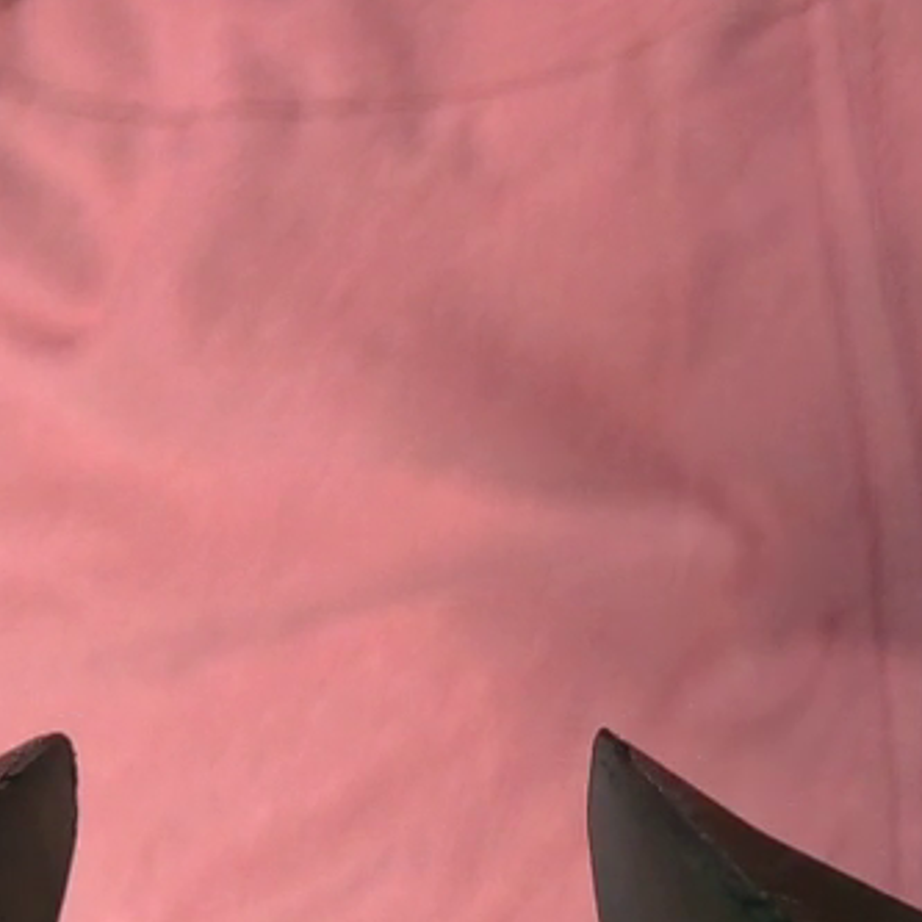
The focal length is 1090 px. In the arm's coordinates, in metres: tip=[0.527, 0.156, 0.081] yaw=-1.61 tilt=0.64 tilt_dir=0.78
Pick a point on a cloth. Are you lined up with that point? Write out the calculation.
Cloth: pixel (322, 391)
Going straight down, the gripper lands at: (490, 604)
Error right in the picture ~ -0.033 m
Error up in the picture ~ 0.035 m
Picture right, in the arm's axes = (cos(yaw), sin(yaw)) = (cos(-1.61), sin(-1.61)) = (-0.039, -0.999)
Picture up, in the arm's axes = (-sin(yaw), cos(yaw)) = (0.999, -0.039)
Move = error right * picture right + error up * picture up = -0.033 * (-0.039, -0.999) + 0.035 * (0.999, -0.039) = (0.036, 0.032) m
Target = tip + move = (0.527, 0.156) + (0.036, 0.032) = (0.563, 0.188) m
Distance to move = sqrt(0.036**2 + 0.032**2) = 0.048 m
Lined up (within 0.02 m)? 0.048 >= 0.02, so no
